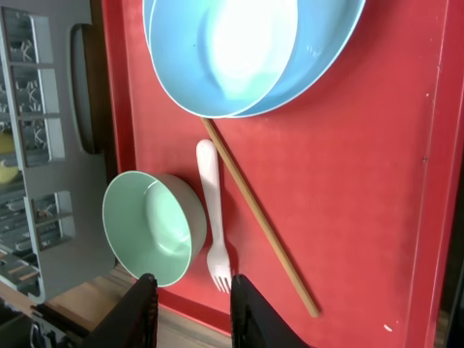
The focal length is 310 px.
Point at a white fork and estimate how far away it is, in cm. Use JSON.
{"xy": [218, 262], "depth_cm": 31.0}
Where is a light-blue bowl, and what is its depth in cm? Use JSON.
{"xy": [328, 18], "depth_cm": 21.1}
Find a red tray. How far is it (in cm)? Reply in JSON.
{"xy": [347, 158], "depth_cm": 23.2}
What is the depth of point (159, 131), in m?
0.334
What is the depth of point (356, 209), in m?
0.236
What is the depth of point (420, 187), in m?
0.210
